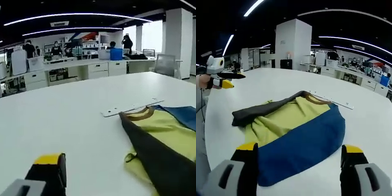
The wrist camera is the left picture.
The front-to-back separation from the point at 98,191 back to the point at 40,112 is 0.35 metres.
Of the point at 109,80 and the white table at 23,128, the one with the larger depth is the point at 109,80.
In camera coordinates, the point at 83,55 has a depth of 5.28 metres.
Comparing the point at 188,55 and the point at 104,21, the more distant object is the point at 104,21.
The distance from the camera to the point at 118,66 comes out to 2.43 metres.
